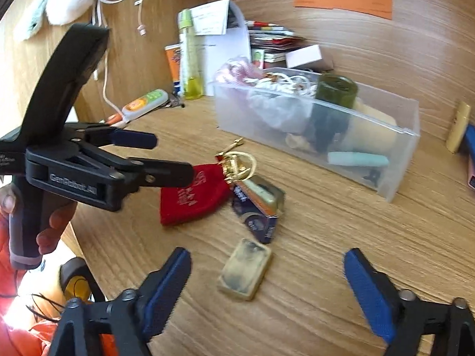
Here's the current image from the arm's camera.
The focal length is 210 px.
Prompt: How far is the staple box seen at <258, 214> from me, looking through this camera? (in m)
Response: I'd estimate 0.153 meters.

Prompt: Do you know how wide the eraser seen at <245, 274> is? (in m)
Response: Approximately 0.026 meters.

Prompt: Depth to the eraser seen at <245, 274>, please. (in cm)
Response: Roughly 12.8 centimeters.

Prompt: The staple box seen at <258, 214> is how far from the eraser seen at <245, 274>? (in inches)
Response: Around 1.8 inches.

